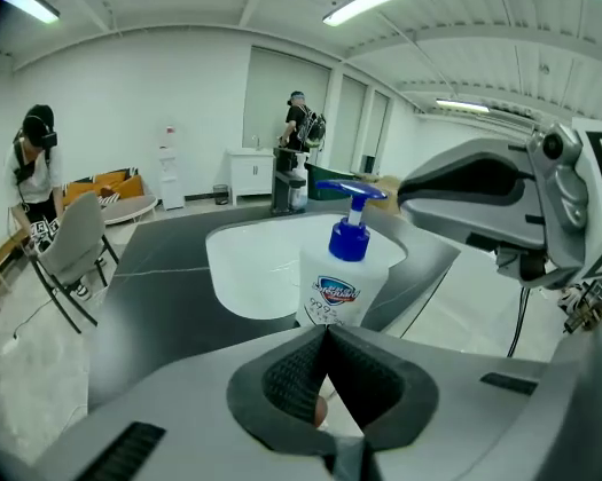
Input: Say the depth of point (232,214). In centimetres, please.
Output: 49.9
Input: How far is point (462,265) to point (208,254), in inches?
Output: 66.7
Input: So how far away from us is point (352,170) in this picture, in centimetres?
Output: 436.5
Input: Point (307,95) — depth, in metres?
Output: 2.937
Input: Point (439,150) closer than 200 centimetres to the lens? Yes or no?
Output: no
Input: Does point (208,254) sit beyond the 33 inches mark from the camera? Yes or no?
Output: no
